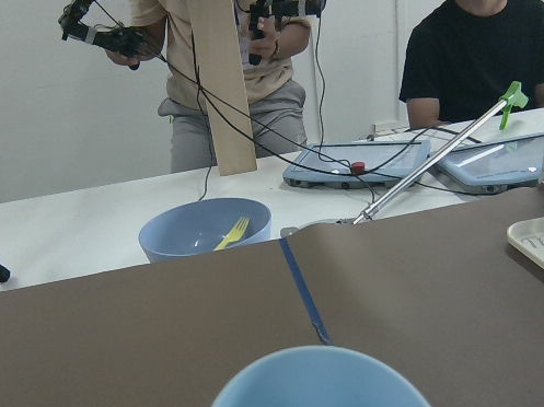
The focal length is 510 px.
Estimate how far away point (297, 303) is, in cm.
52.7
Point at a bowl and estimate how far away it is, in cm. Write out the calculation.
Location: (189, 229)
Opposite edges: (139, 238), (270, 213)
Apparent size = sqrt((270 - 139)^2 + (238 - 213)^2) = 133 px
Real size: about 19.5 cm
Distance from the camera = focal length * real size / apparent size = 510 * 19.5 / 133 = 74.8 cm
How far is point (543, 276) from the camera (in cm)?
51.5
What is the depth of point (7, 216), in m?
1.16
